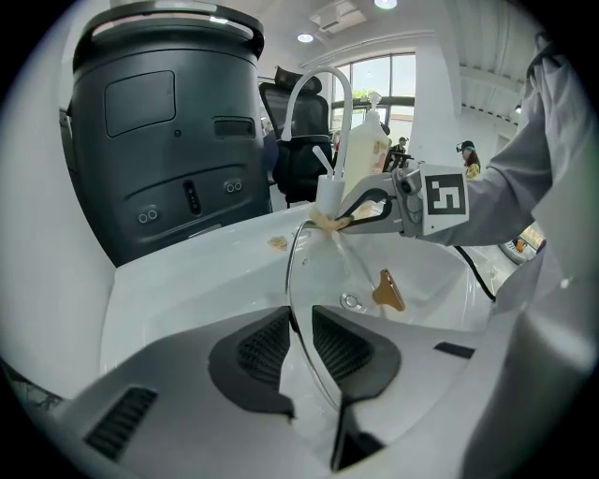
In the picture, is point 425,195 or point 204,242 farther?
point 204,242

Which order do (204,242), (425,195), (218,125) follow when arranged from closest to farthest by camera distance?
(425,195) → (204,242) → (218,125)

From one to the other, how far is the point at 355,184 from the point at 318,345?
0.334m

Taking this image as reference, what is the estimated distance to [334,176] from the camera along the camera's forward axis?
0.263 metres

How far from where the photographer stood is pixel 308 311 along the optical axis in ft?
0.983

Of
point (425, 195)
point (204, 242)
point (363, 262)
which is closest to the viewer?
point (425, 195)

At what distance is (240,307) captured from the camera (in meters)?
0.211

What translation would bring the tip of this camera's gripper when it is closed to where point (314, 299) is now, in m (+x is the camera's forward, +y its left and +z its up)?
(0.215, -0.024, -0.097)

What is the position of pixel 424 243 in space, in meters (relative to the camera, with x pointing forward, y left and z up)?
(0.305, -0.330, -0.015)

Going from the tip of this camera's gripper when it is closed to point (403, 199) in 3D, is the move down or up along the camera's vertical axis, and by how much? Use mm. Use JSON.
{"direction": "up", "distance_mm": 110}

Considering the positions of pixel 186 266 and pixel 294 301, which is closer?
pixel 186 266

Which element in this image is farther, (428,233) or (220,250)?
(220,250)

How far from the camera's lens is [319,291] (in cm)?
33.8

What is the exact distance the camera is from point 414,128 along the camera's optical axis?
2.727 m

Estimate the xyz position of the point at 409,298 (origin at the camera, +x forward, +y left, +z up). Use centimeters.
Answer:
(30.0, -28.7, -16.1)

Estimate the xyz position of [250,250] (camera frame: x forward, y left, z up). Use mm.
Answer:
(249, 92, -22)

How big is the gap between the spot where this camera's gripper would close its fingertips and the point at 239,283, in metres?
0.143

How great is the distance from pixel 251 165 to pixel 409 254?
1.726ft

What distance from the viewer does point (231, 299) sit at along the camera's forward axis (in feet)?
0.662

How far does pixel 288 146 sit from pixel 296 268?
484 millimetres

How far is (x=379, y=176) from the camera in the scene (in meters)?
0.190

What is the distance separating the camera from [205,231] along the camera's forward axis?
0.351 meters

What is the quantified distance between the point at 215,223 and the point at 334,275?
0.362 m

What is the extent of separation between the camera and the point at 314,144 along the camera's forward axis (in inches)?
17.66

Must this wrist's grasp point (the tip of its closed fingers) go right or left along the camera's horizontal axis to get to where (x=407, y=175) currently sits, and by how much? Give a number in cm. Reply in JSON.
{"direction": "right", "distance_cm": 13.5}

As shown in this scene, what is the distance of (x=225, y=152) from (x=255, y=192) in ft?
0.504

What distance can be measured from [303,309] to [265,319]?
243 mm
